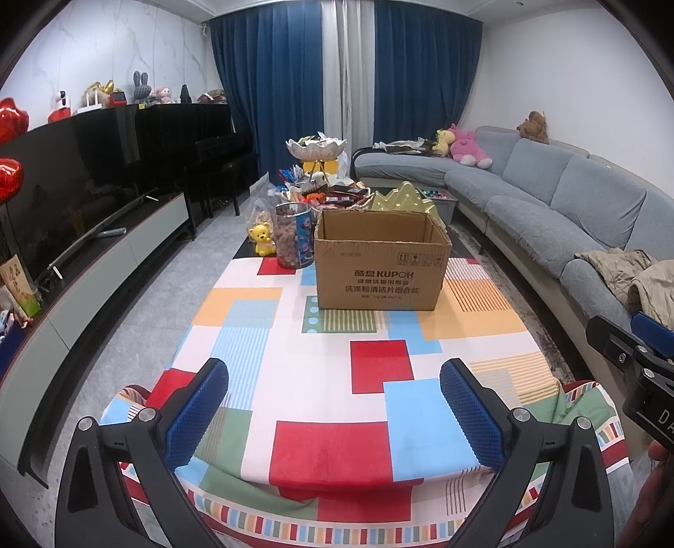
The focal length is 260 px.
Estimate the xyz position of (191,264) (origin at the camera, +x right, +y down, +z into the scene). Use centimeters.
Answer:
(-91.2, -13.8, 146.8)

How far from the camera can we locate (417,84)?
2.047 m

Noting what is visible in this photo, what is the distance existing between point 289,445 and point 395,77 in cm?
306.3

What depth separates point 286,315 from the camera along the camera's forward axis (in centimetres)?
49.1

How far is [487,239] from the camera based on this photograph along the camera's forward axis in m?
1.492

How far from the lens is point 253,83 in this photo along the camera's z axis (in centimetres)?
202.1

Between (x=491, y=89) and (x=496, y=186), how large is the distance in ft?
5.722

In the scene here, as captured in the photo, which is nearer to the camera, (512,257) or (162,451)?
(162,451)

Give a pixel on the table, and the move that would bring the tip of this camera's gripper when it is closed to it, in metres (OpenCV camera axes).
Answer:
(371, 396), offset (0.053, 0.123, 0.215)

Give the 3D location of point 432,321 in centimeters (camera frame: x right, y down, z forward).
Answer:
(18.9, 6.6, 46.9)

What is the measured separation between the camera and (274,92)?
206.8cm

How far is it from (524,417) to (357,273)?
15.42 inches

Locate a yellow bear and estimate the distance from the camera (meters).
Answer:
(262, 239), 0.655 meters

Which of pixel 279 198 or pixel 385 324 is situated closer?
pixel 385 324

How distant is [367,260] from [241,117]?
281.6cm

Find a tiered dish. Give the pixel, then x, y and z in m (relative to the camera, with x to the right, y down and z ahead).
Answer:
(316, 148), at (-0.052, -0.404, 0.681)

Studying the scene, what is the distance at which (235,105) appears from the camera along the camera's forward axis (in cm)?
219.3

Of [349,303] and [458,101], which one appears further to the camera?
[458,101]

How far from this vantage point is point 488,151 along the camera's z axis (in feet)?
6.430

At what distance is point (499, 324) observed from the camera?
1.472 ft
